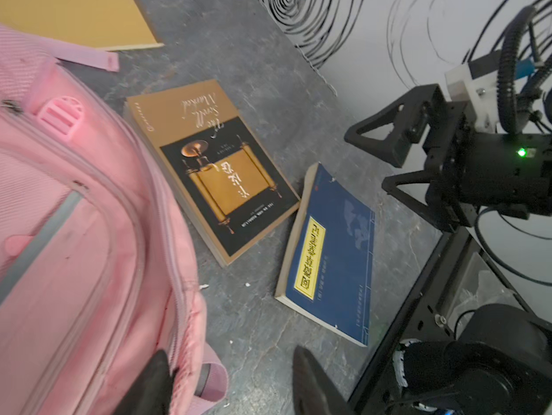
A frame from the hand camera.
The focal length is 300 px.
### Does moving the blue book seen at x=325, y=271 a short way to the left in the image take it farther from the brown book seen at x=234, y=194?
No.

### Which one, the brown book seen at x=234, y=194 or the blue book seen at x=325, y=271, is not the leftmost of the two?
The blue book.

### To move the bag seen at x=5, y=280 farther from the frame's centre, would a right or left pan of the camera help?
Right.

